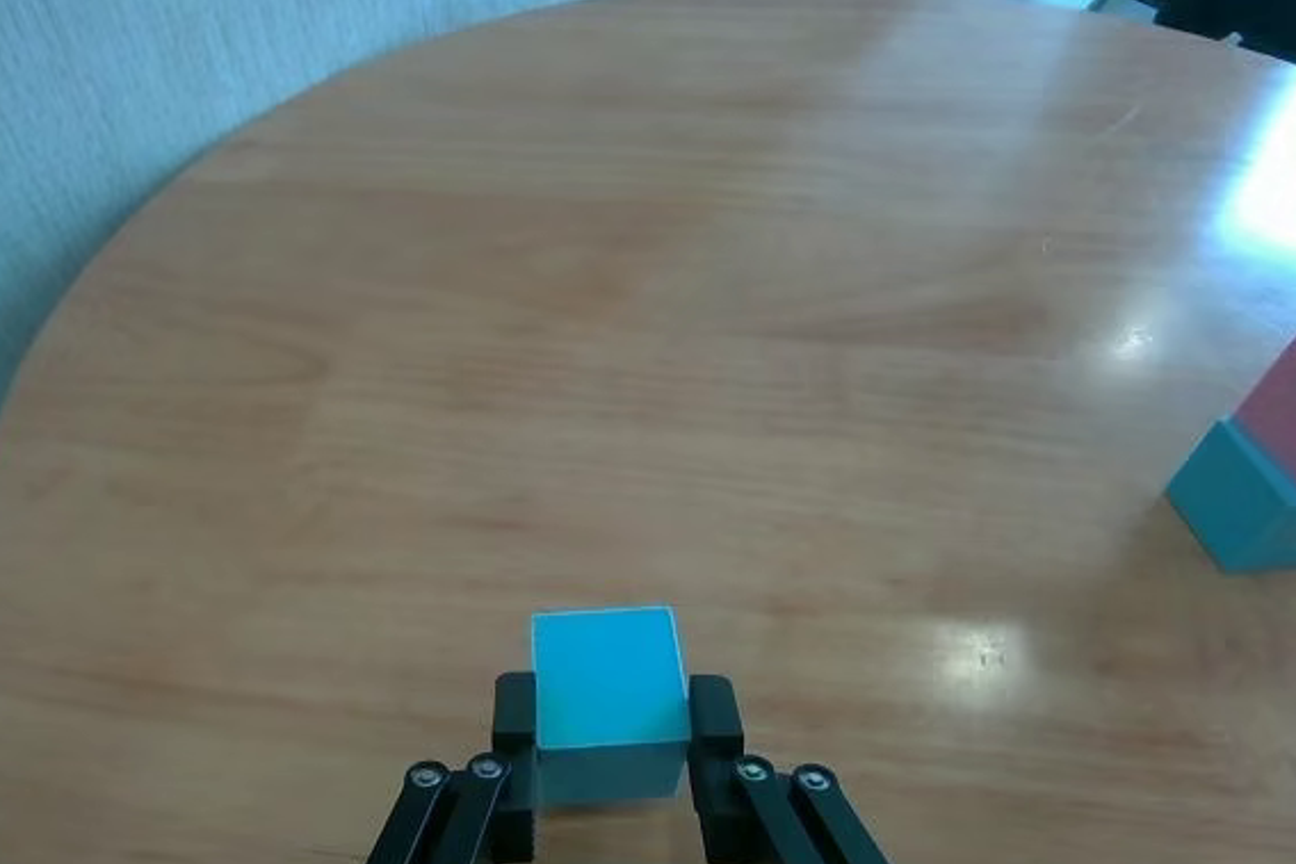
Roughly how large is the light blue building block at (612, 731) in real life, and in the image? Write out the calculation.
Physical size ≈ 4.0 cm
Edge pixels: (606, 608), (616, 802)
Size in pixels = √((616 - 606)² + (802 - 608)²) = 194 px
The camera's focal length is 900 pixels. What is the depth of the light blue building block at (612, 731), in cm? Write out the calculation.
Distance from the camera = focal length · physical size / size in pixels = 900 · 4.0 / 194 = 18.6 cm
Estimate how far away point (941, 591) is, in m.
0.236
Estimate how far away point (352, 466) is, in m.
0.272
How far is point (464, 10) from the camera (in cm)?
49.5
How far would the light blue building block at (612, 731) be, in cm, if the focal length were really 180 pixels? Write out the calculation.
Distance from the camera = focal length · physical size / size in pixels = 180 · 4.0 / 194 = 3.7 cm
